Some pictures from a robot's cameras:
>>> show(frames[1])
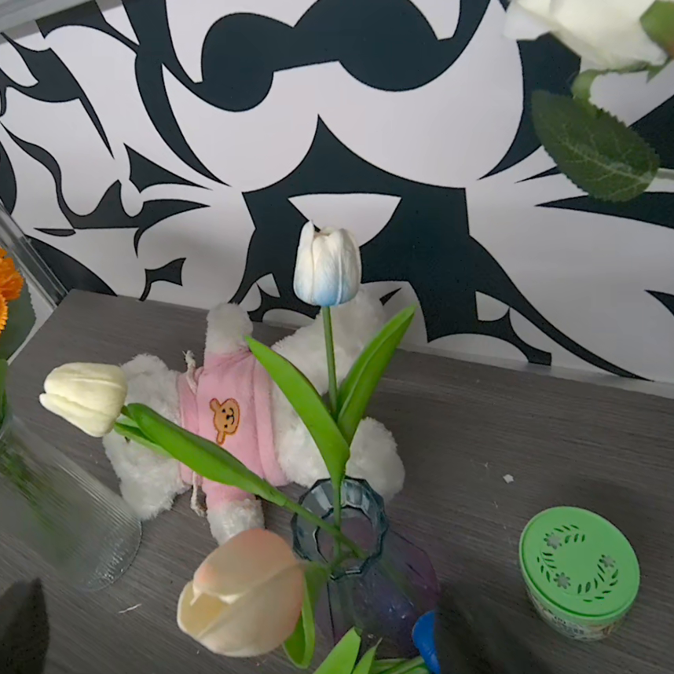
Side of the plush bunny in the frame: left.
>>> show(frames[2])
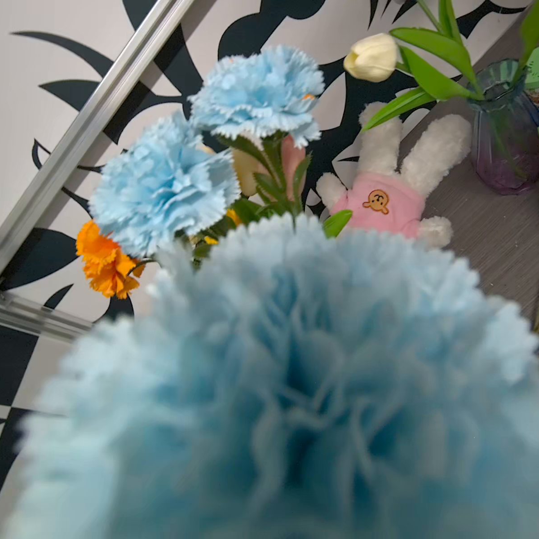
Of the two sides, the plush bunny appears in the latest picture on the right.
